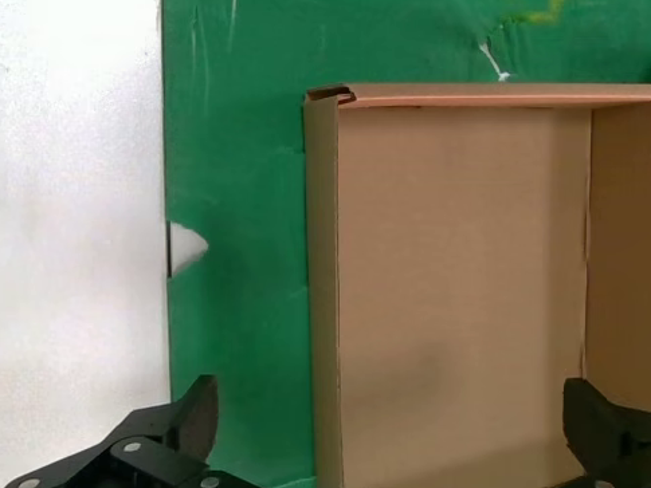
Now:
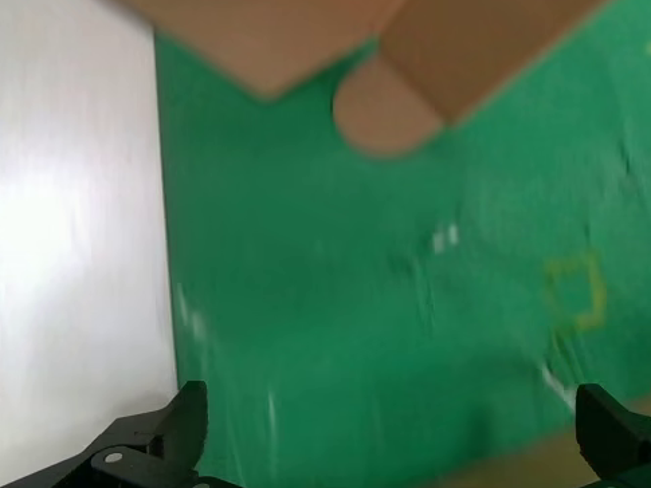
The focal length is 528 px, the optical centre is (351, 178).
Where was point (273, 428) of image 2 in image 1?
[234, 14]
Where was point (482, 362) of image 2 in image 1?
[425, 19]
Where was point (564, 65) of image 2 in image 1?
out of view
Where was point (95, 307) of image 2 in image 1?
out of view
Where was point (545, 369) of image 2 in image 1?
[484, 44]
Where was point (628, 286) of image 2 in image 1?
out of view
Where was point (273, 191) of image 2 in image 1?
out of view
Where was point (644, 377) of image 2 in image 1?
[581, 79]
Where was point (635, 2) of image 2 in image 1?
out of view
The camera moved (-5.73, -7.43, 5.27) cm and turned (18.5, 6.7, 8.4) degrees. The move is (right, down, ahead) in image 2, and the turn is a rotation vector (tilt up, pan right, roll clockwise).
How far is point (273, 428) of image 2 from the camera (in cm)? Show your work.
Same point in image 1: (234, 14)
Lens distortion: small
Corrected for the turn = (234, 14) rotated by (-18.5, -6.7, -8.4) degrees = (163, 210)
Parallax in y = 210 - 428 = -218 px
Pixels from centre = 210 - 178 = 32 px
Depth = (focal length × move down - pixels from centre × move ahead) / parallax = (528 × (-7.43) - 32 × 5.27) / (-218) = (-3923.04 - 168.64) / (-218) = -4091.68 / (-218) = 18.8 cm
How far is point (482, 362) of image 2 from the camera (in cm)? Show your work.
Same point in image 1: (425, 19)
Lens distortion: small
Corrected for the turn = (425, 19) rotated by (-18.5, -6.7, -8.4) degrees = (350, 190)
Parallax in y = 190 - 362 = -172 px
Pixels from centre = 190 - 178 = 12 px
Depth = (focal length × move down - pixels from centre × move ahead) / parallax = (528 × (-7.43) - 12 × 5.27) / (-172) = (-3923.04 - 63.24) / (-172) = -3986.28 / (-172) = 23.2 cm
